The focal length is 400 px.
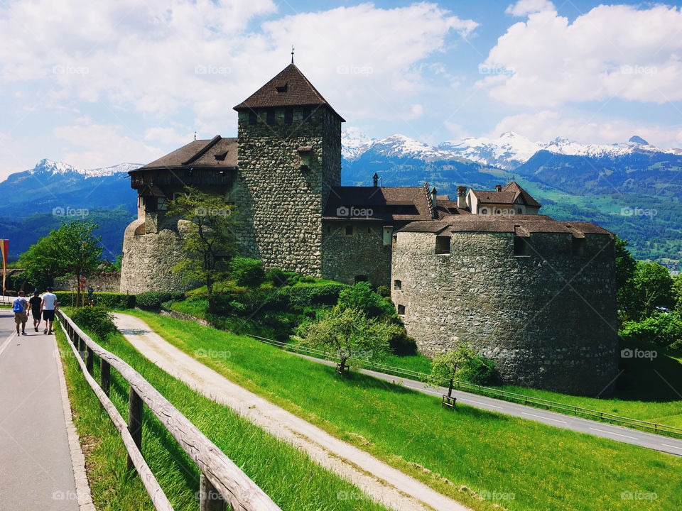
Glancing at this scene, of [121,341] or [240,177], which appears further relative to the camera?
[240,177]

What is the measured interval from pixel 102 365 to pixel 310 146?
1237 inches

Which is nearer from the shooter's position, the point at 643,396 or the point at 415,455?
the point at 415,455

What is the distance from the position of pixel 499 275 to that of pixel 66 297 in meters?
37.9

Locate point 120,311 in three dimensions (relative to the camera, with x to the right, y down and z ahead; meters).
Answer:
(-18.73, 4.79, 34.31)

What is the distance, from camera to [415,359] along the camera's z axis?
3109 cm

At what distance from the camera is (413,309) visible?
1288 inches

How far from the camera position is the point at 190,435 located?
4.31 metres

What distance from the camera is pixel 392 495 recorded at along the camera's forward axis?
9.68 m

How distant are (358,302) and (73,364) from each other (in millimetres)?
23214

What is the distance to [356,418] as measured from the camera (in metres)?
18.6

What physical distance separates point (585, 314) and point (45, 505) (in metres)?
32.1

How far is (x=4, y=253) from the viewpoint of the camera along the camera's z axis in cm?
3409

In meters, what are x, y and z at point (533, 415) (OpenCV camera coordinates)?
(11.63, 9.66, 24.38)

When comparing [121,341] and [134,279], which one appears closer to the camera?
[121,341]

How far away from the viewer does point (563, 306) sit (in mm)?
28594

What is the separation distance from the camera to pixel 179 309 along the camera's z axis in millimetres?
33219

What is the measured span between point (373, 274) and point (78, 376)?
1127 inches

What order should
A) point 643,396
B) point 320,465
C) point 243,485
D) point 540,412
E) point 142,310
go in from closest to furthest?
point 243,485, point 320,465, point 540,412, point 643,396, point 142,310

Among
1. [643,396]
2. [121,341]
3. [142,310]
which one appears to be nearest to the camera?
[121,341]

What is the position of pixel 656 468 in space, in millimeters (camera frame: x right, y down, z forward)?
(14685, 9928, 18797)

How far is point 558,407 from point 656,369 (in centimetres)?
1393

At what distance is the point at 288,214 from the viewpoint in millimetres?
37594
